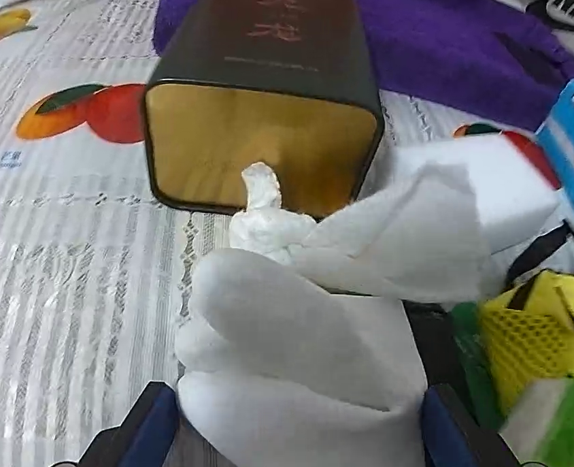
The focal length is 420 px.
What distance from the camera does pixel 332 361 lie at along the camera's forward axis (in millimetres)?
102

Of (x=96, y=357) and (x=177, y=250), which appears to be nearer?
(x=96, y=357)

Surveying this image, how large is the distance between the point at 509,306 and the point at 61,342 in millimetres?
161

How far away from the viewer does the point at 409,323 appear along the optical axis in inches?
4.96

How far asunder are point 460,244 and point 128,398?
11.6 centimetres

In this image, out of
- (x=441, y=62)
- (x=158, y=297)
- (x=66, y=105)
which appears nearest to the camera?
(x=158, y=297)

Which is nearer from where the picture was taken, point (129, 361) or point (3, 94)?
point (129, 361)

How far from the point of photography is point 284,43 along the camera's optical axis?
0.140m

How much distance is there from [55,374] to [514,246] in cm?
20.7

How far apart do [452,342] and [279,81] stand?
0.343ft

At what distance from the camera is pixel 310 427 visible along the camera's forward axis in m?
0.093

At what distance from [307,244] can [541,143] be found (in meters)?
0.217

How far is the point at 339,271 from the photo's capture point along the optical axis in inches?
5.07

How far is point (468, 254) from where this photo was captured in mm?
125

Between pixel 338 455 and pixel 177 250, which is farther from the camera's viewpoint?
pixel 177 250

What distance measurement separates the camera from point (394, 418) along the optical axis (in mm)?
98

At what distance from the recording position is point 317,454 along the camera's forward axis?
92 mm

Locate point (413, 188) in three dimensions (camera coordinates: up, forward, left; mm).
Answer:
(14, 124, -39)

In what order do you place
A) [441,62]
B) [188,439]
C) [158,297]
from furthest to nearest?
1. [441,62]
2. [158,297]
3. [188,439]

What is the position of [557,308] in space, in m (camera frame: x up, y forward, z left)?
(-0.025, 0.129, -0.100)

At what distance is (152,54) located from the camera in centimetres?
23.8

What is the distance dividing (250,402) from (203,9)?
149 mm

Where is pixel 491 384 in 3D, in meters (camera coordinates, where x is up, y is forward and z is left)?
(-0.053, 0.129, -0.073)
